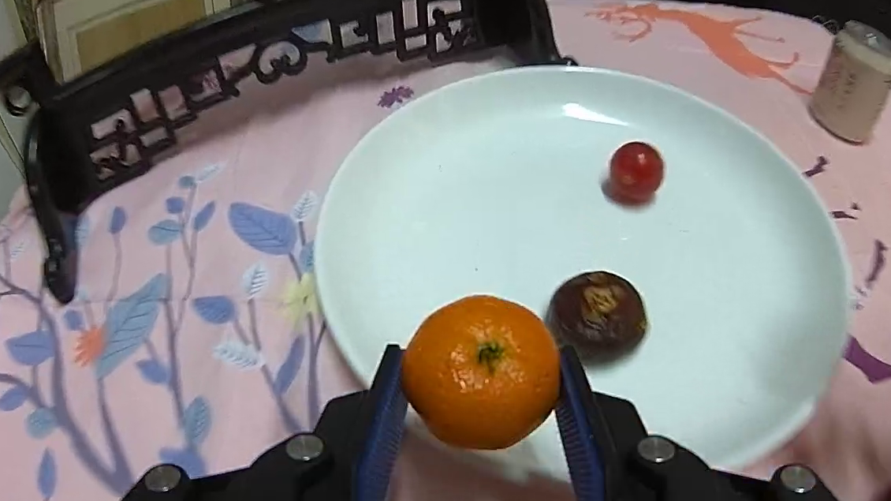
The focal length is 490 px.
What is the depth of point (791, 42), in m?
0.438
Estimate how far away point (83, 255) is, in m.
0.238
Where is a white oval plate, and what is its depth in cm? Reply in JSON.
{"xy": [475, 190], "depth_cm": 26.2}
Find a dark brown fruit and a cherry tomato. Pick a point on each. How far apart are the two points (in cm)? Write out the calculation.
Dark brown fruit: at (594, 311), depth ≈ 18.2 cm
Cherry tomato: at (637, 168), depth ≈ 23.9 cm
Difference in the image plane ≈ 7.4 cm
Depth difference = 23.9 − 18.2 = 5.7 cm
Straight-line distance = √(difference in the image plane² + depth difference²) = √(7.4² + 5.7²) = 9.3 cm
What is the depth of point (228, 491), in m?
0.070
